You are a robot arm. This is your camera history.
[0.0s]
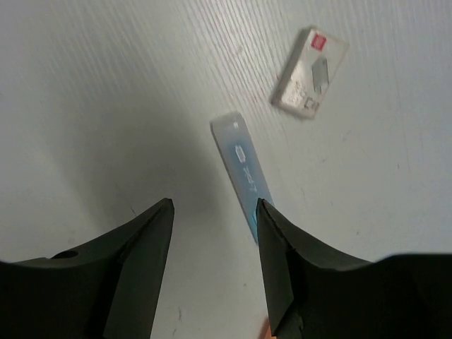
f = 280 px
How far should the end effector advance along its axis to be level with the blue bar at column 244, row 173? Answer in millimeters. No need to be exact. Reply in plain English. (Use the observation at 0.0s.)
Estimated 53 millimetres.
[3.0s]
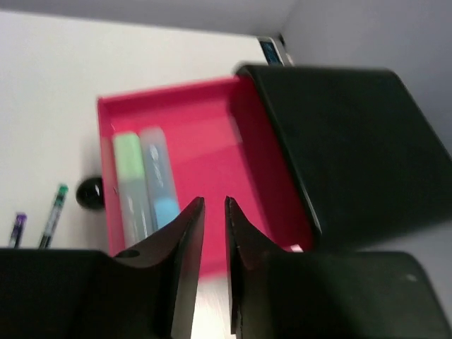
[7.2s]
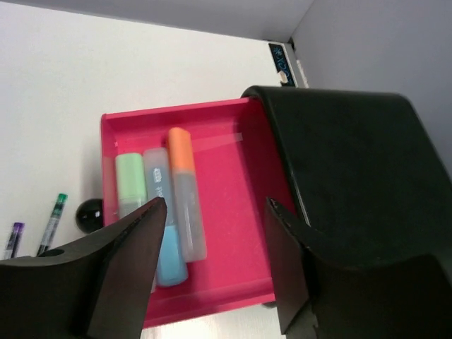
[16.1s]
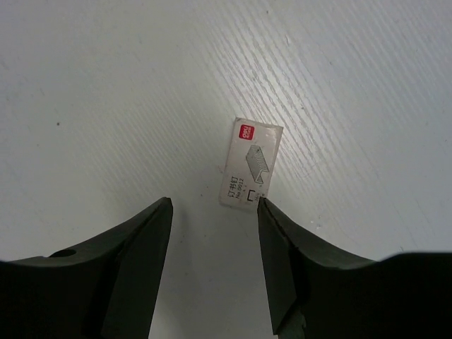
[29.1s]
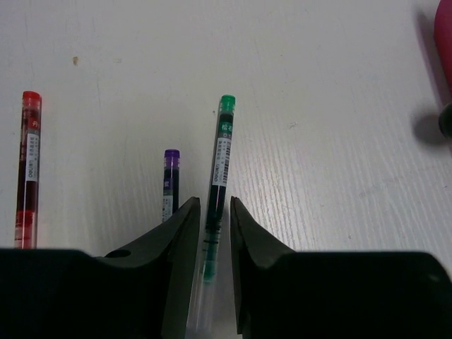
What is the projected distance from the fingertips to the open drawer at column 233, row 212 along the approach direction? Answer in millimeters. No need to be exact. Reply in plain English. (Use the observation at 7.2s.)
I'd say 47 millimetres.
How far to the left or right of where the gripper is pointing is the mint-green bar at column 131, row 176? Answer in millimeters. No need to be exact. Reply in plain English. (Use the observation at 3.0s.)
73 millimetres left or so.
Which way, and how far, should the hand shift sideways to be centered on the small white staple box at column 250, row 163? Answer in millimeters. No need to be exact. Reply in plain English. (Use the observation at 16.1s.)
That's 21 millimetres right.
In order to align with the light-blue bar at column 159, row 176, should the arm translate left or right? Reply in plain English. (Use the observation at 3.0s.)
I'm going with left.
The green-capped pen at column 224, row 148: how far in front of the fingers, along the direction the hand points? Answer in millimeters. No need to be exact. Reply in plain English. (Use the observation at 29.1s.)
39 millimetres forward.
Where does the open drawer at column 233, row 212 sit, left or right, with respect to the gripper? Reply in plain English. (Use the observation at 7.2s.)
Hmm, right.
